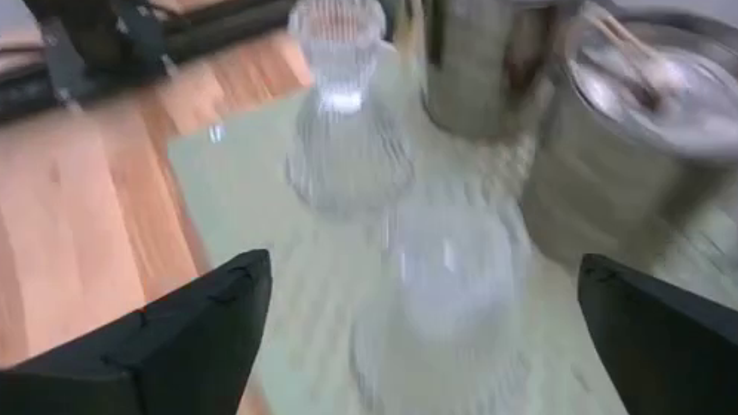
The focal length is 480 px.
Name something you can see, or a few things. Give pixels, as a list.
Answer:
- clear glass holder (448, 298)

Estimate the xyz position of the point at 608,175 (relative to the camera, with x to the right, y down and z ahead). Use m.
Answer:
(0.087, -0.012, 0.171)

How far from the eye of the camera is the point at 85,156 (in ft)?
1.594

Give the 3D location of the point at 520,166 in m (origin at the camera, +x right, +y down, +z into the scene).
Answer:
(0.082, -0.022, 0.257)

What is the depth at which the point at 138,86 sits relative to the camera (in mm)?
539

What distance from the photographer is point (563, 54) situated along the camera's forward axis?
6.93 inches

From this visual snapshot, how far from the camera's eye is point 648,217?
175mm

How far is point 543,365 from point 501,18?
0.150 metres

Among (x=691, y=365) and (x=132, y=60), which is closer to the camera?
(x=691, y=365)

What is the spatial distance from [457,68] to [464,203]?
2.70 inches

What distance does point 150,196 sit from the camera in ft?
1.488

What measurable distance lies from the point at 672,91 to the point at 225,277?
0.158 m

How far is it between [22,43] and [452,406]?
63.8 cm

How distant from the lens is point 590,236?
0.197 m

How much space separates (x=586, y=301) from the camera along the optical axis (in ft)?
0.340

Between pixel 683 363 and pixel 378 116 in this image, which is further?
pixel 378 116

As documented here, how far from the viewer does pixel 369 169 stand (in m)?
0.262

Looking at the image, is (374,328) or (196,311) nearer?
(196,311)
